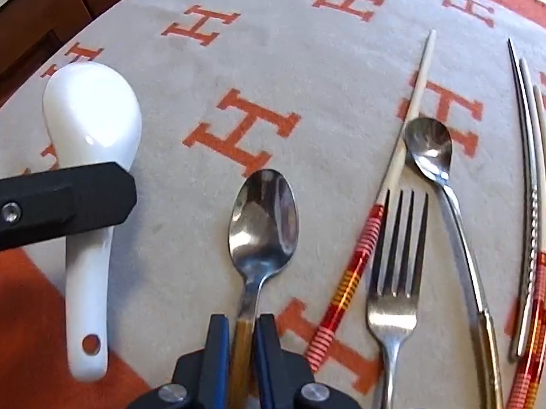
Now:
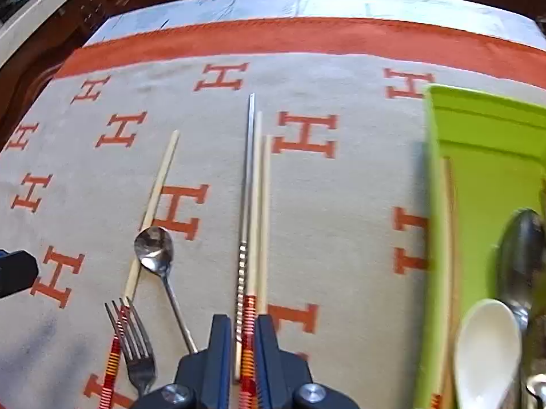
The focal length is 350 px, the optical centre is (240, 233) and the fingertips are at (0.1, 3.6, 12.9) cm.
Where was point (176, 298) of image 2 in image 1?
[461, 220]
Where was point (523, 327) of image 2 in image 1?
out of view
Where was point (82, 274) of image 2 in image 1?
[296, 140]
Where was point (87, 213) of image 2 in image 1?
[306, 67]
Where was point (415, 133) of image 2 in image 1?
out of view
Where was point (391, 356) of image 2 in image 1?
out of view
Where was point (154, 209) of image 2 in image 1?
[420, 99]
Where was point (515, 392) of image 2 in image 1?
out of view
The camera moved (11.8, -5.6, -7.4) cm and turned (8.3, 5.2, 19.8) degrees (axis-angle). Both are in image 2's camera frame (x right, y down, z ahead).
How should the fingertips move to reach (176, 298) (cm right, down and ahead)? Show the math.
Match in image 1: (461, 220)
Lens distortion: too large to triangulate
Depth ≈ 21.5 cm
Right of the camera = (x - centre x) * depth / focal length = (176 - 240) * 21.5 / 350 = -3.9 cm
Down from the camera = (y - centre y) * depth / focal length = (298 - 233) * 21.5 / 350 = 4.0 cm
Offset = (right, down, depth) - fingertips = (-3.9, 4.0, 21.5) - (0.1, 3.6, 12.9) = (-4.0, 0.4, 8.6) cm
Would closing now pinch that exact spot? no
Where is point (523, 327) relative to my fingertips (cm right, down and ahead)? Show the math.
Match in image 1: out of view, so can't triangulate
Depth ≈ 13.6 cm
Right of the camera ≈ 15.2 cm
Down from the camera ≈ 5.0 cm
Offset = (right, down, depth) - fingertips = (15.2, 5.0, 13.6) - (0.1, 3.6, 12.9) = (15.1, 1.4, 0.7) cm
Would closing now pinch that exact spot? no
